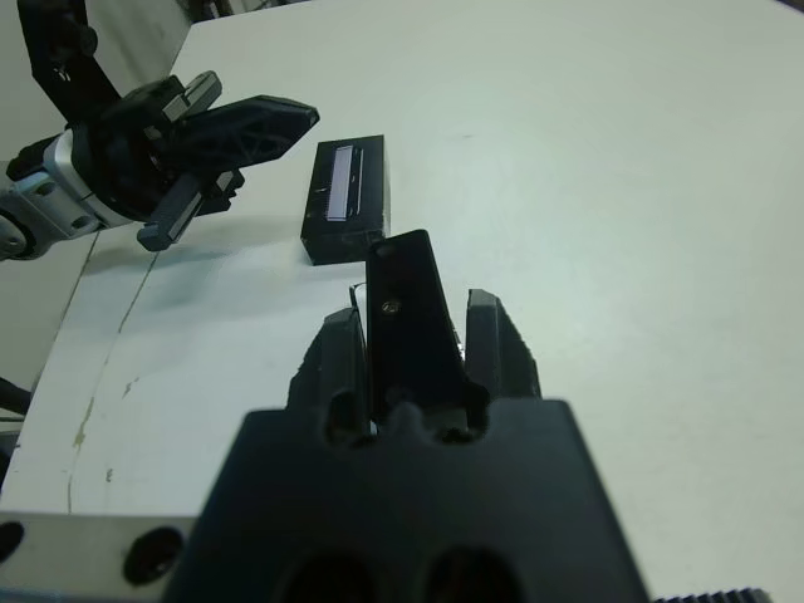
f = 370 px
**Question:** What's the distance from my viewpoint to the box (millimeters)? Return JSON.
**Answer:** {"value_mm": 246}

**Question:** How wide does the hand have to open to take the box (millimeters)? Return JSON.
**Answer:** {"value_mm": 57}

